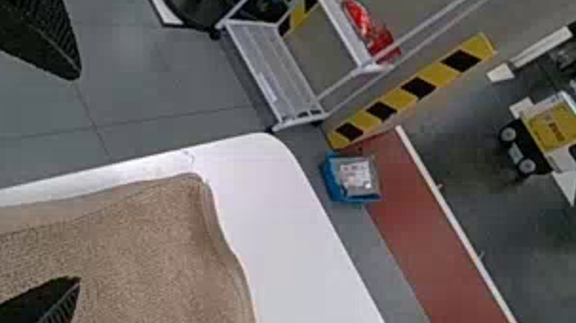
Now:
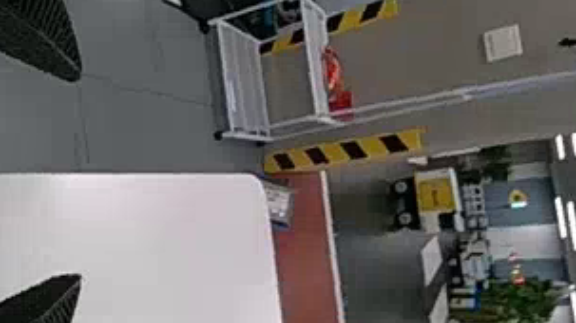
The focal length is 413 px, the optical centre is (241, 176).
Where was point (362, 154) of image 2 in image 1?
[430, 88]
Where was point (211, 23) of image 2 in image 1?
[219, 26]
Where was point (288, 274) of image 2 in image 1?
[402, 246]
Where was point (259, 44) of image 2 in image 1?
[276, 27]
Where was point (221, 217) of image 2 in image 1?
[225, 195]
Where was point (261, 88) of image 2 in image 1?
[295, 68]
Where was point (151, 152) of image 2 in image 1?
hidden
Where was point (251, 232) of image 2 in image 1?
[282, 202]
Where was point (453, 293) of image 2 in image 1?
out of view
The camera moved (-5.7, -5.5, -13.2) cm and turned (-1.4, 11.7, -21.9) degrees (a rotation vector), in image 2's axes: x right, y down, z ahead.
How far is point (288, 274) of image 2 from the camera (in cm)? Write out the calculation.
Same point in image 1: (402, 246)
Lens distortion: small
Without the rotation = (402, 246) rotated by (1.4, -11.7, 21.9) degrees = (279, 269)
Parallax in x = 279 - 288 = -9 px, too small to triangulate
Estimated depth ~ 232.9 cm
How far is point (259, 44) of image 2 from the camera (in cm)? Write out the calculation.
Same point in image 1: (276, 27)
Lens distortion: small
Without the rotation = (276, 27) rotated by (1.4, -11.7, 21.9) degrees = (248, 25)
Parallax in y = 25 - 44 = -19 px
Pixels from centre = 25 - 176 = -151 px
Depth = (focal length * move down - pixels from centre * move ahead) / parallax = (413 * (-5.5) - (-151) * (-13.2)) / (-19) = (-2271.5 - 1993.2) / (-19) = -4264.7 / (-19) = 224.5 cm
